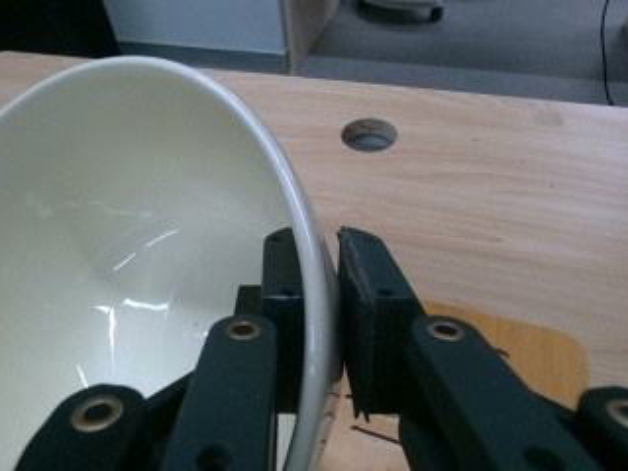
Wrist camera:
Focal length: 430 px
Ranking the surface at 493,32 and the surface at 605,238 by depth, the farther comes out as the surface at 493,32.
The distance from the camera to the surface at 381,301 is 0.07 meters.
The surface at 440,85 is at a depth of 1.47 meters.
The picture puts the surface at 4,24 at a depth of 1.33 meters.
